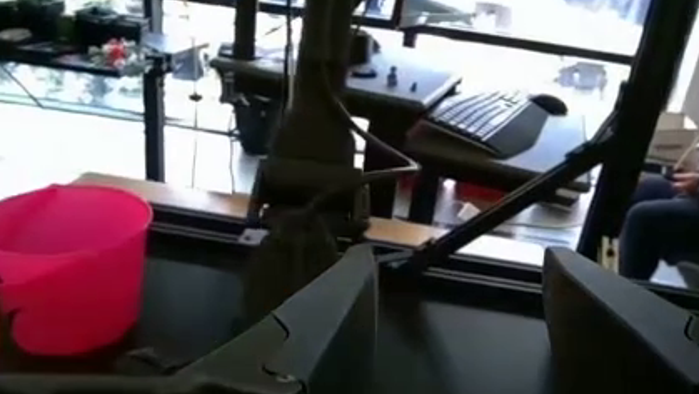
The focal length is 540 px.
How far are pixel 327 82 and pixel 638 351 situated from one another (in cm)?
36.9

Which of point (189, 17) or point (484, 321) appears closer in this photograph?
point (484, 321)

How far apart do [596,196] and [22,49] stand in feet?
6.252

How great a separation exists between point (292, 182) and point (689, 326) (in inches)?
13.29

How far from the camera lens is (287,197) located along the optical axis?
1.295 feet

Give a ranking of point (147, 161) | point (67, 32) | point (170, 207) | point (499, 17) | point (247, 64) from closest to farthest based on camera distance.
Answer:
point (170, 207) < point (247, 64) < point (67, 32) < point (147, 161) < point (499, 17)

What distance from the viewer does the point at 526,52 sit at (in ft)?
10.334

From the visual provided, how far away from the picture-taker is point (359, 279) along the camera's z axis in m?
0.087

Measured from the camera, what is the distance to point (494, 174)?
37.29 inches

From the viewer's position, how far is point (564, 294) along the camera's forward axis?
8.8cm

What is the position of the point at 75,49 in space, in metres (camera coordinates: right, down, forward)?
(-0.951, -0.517, 1.950)

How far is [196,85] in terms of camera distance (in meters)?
3.152

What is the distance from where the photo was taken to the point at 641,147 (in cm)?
57.0

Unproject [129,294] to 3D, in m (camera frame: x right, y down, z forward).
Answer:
(-0.211, 0.094, 0.542)

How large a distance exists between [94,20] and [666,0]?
2.032 meters

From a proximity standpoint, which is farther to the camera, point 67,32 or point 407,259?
point 67,32

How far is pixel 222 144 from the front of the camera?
10.595ft

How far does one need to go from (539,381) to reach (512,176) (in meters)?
0.468

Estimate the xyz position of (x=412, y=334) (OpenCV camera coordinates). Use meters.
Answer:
(0.070, 0.150, 0.590)

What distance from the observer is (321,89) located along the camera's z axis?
1.355 feet

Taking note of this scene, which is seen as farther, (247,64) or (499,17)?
(499,17)

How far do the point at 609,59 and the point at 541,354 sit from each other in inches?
119.03

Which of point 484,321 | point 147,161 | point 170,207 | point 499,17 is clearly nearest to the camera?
point 484,321
